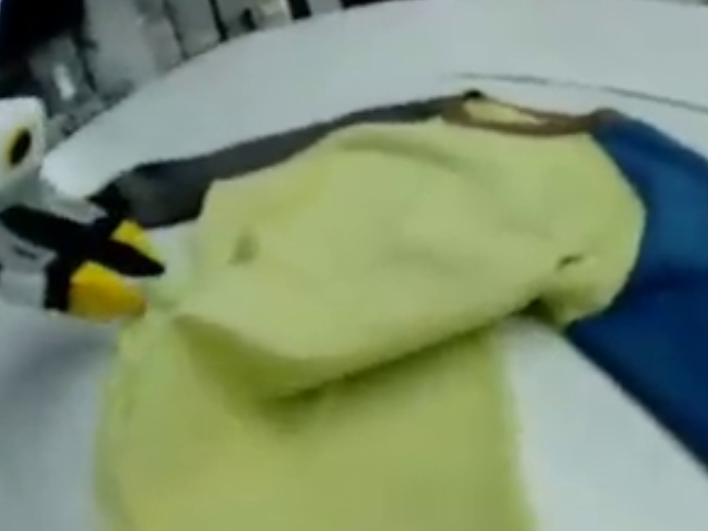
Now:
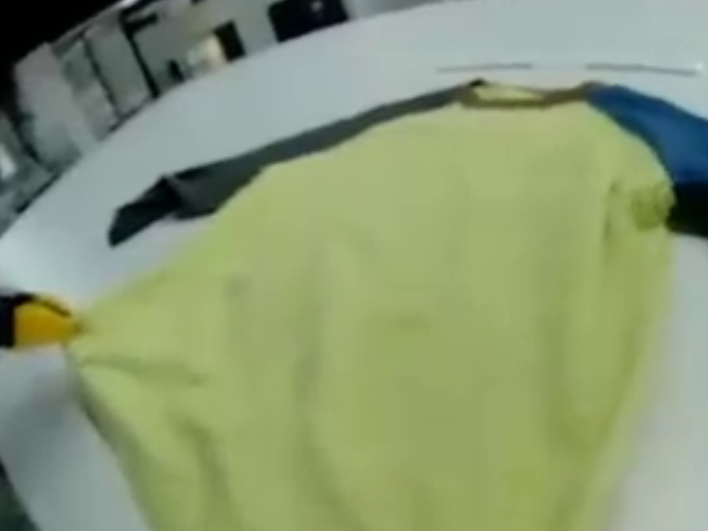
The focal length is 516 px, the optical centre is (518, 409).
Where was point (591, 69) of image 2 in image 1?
[618, 95]
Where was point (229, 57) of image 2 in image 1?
[294, 16]
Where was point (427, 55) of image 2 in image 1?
[444, 51]
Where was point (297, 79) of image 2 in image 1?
[312, 60]
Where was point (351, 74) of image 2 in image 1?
[360, 63]
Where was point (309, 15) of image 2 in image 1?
out of view
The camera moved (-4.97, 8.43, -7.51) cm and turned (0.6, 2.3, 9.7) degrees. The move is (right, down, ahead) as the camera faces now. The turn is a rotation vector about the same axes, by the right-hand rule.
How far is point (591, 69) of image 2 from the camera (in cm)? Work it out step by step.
In image 1: (618, 95)
Lens distortion: too large to triangulate
Estimated depth ≈ 42.0 cm
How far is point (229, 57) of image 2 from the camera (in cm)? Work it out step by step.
In image 1: (294, 16)
Lens distortion: too large to triangulate
Estimated depth ≈ 251.7 cm
